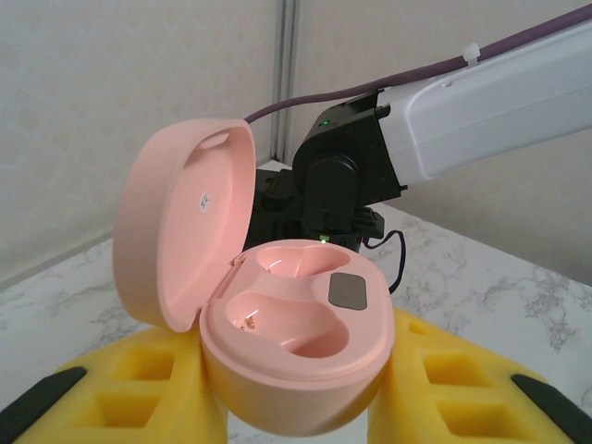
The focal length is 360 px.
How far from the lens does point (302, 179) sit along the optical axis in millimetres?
253

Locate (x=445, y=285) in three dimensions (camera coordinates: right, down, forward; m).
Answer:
(0.228, 0.095, 0.542)

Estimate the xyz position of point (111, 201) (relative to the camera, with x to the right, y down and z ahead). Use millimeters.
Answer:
(-294, -33, 584)

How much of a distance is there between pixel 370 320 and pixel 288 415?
0.03m

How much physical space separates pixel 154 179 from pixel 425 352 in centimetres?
6.2

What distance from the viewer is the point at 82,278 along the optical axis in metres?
0.49

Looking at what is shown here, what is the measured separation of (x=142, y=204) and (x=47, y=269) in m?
0.54

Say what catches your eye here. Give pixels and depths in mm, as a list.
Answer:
- pink case (296, 370): 63 mm

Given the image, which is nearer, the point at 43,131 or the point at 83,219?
the point at 43,131

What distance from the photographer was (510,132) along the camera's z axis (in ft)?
0.69

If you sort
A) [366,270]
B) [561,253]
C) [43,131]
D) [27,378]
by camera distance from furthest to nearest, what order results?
[561,253], [43,131], [27,378], [366,270]

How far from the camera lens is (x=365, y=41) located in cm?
69.2

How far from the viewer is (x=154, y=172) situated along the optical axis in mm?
67

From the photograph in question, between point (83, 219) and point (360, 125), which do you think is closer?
point (360, 125)

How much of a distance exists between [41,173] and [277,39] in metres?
0.52

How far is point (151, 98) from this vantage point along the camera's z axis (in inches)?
22.33

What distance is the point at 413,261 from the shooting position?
23.05 inches

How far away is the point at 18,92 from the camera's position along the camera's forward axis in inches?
16.40
